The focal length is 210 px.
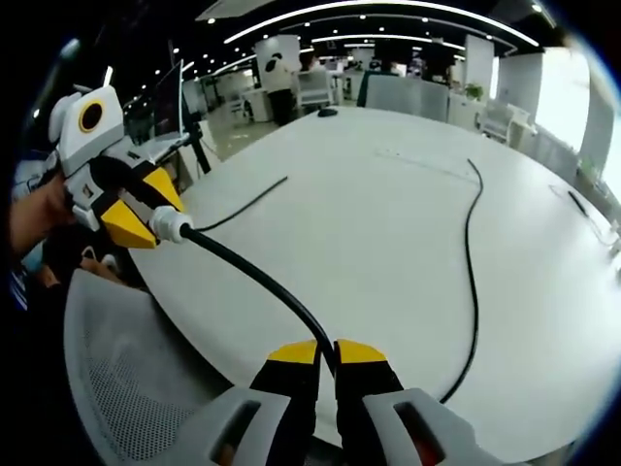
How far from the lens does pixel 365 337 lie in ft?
0.699

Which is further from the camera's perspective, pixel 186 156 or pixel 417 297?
pixel 186 156

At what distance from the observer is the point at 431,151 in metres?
0.521

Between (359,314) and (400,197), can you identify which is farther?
(400,197)

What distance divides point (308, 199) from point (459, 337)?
348mm

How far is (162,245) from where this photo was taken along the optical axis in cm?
36.0

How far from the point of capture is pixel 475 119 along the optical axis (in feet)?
7.130

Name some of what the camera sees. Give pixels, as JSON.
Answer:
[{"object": "cable gland", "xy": [172, 225]}]

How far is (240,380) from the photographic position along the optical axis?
0.186 metres

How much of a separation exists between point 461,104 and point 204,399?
3949 millimetres

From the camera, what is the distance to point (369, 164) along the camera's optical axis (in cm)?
47.4

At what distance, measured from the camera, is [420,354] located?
0.187 meters

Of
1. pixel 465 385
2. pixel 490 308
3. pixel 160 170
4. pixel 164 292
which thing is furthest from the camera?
pixel 164 292

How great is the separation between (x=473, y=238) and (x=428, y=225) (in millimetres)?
90

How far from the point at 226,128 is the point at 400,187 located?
463.5cm

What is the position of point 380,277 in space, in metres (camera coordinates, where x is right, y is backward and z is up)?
(0.082, -0.265, -0.048)

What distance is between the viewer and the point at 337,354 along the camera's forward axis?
3.49 inches

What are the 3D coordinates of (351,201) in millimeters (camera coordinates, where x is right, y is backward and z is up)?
(60, -380, 75)
